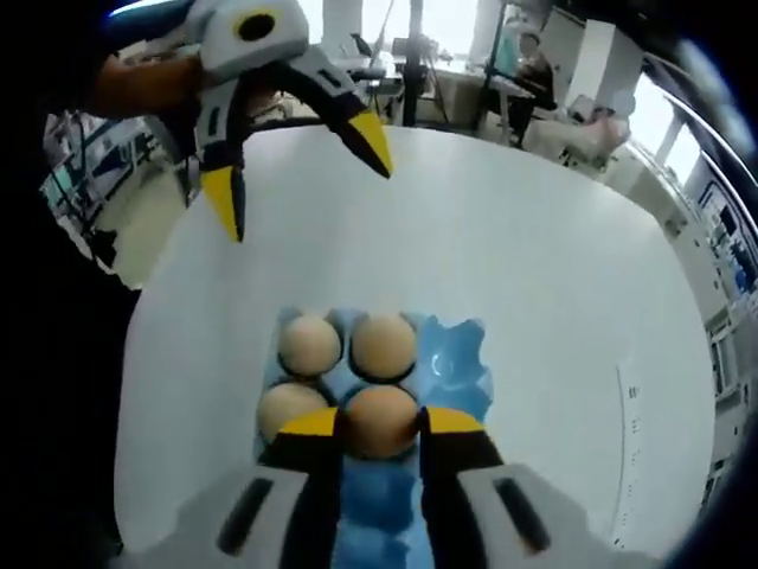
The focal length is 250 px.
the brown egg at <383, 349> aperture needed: 3.9 centimetres.
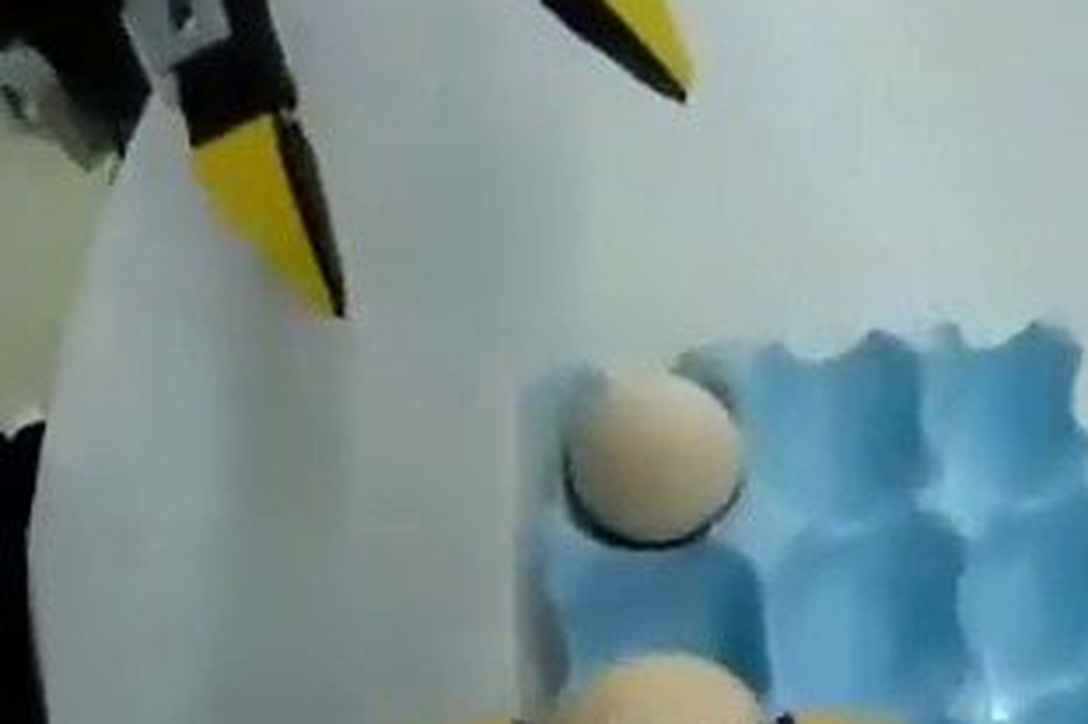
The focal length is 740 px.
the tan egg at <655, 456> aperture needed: 3.9 centimetres.
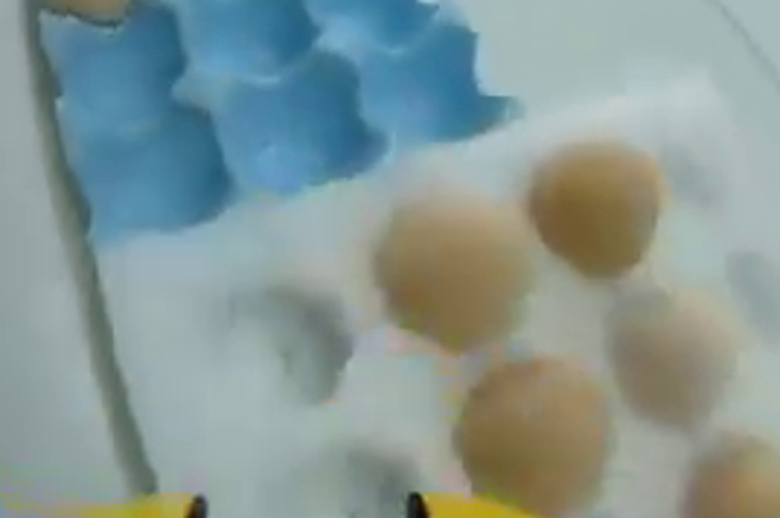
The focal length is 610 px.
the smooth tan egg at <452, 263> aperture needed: 4.1 centimetres.
